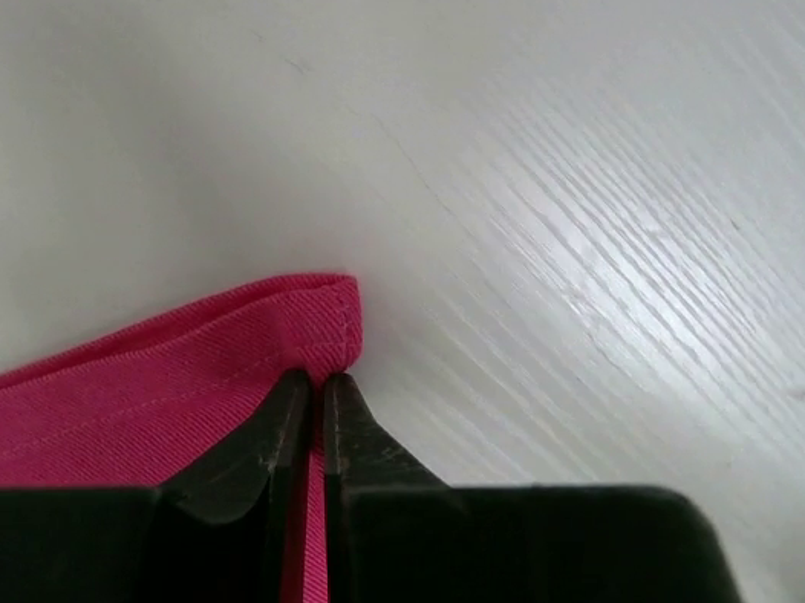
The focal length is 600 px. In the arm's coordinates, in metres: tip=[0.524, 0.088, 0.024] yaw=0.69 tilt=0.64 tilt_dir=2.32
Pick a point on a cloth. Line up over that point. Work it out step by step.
Cloth: at (127, 407)
Where the gripper would land: (321, 380)
Offset right in the picture ≈ -0.050 m
Offset up in the picture ≈ -0.008 m
Picture right, in the arm's axes = (cos(yaw), sin(yaw)) = (cos(0.69), sin(0.69)) = (0.771, 0.637)
Picture up, in the arm's axes = (-sin(yaw), cos(yaw)) = (-0.637, 0.771)
Move = offset right * picture right + offset up * picture up = -0.050 * (0.771, 0.637) + (-0.008) * (-0.637, 0.771) = (-0.033, -0.038) m
New position = tip + move = (0.524, 0.088) + (-0.033, -0.038) = (0.491, 0.050) m
Length of the move = sqrt((-0.033)^2 + (-0.038)^2) = 0.050 m
Lined up already (within 0.02 m)? 0.050 >= 0.02, so no
